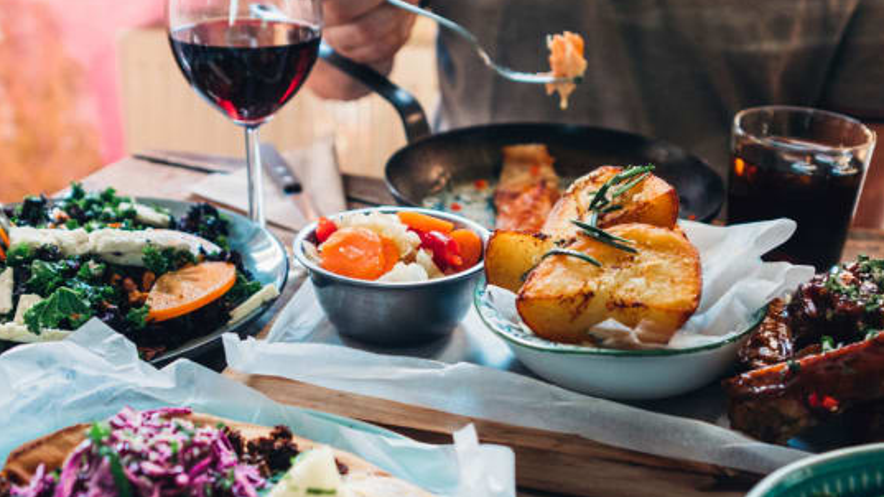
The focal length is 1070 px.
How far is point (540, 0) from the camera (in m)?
0.95
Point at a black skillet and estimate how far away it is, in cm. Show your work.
Pixel: (489, 140)
Endpoints: (318, 55), (723, 183)
Span in the image = sqrt((723 - 318)^2 + (183 - 55)^2) = 425 px
Real span ≈ 31.6 cm
Depth = focal length * real span / span in the image = 1070 * 31.6 / 425 = 79.6 cm
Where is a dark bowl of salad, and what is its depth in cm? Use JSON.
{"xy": [83, 282], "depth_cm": 58.0}
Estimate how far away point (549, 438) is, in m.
0.50
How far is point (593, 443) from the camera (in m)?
0.50
